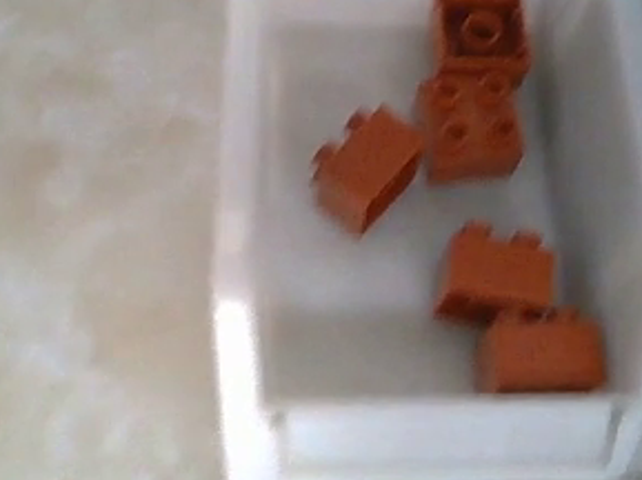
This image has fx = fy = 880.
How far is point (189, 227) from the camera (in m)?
0.300
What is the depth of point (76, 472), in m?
0.265
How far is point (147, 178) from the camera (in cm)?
30.6
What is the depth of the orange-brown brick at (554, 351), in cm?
25.3
